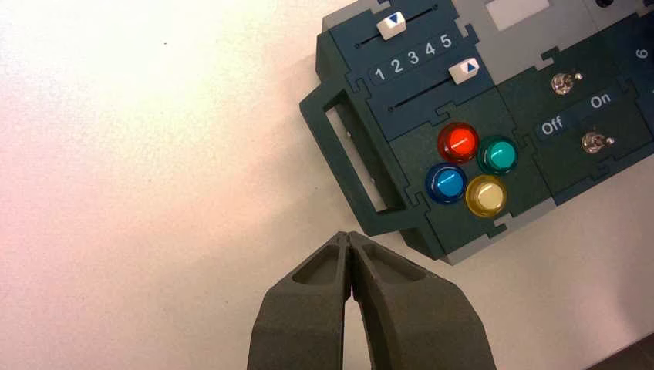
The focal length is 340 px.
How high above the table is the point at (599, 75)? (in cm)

8.6 cm

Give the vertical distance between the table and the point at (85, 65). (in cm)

0.0 cm

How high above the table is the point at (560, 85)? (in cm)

8.7 cm

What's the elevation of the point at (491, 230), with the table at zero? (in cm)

8.7 cm

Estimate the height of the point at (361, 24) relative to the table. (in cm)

8.8 cm

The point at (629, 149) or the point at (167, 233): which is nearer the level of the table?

the point at (167, 233)

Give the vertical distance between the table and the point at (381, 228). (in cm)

8.6 cm

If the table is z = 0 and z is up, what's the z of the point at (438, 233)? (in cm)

8.7 cm

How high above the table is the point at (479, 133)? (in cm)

8.7 cm

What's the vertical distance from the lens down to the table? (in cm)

34.2 cm

